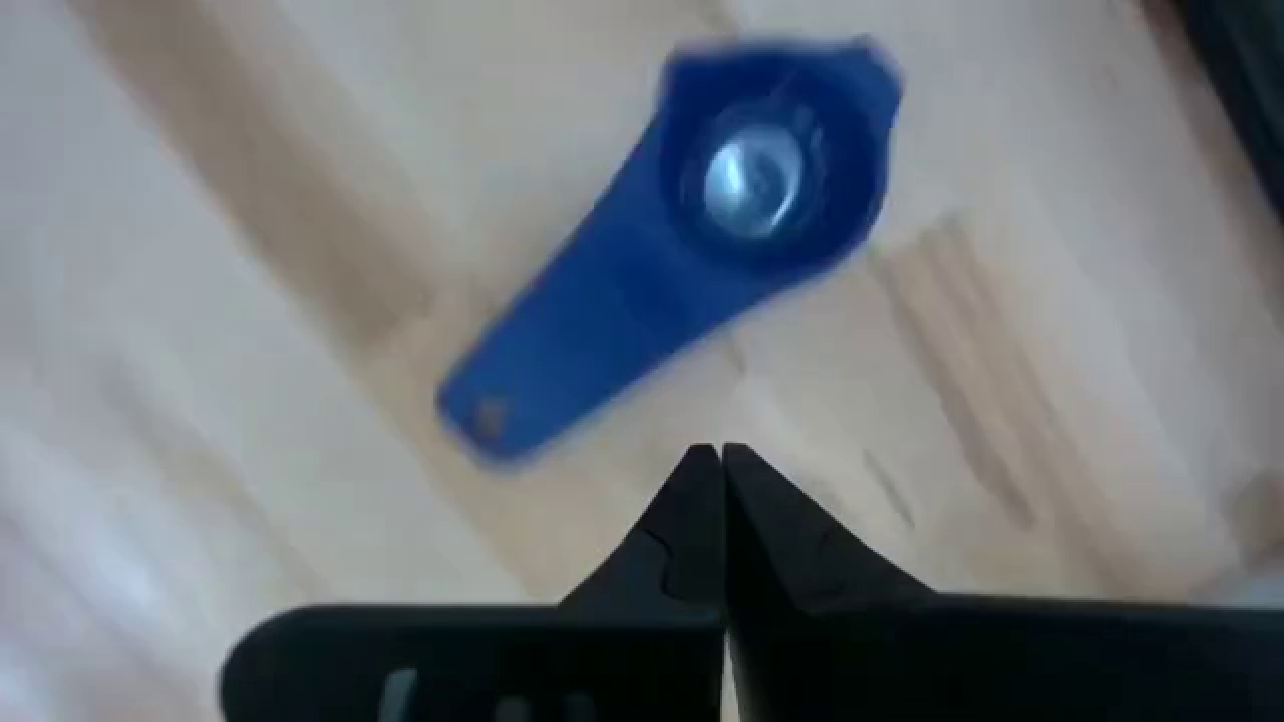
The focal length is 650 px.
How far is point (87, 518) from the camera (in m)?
0.171
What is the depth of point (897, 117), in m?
0.163
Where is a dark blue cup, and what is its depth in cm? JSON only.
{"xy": [683, 261], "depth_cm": 15.1}
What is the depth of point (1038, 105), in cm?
16.4
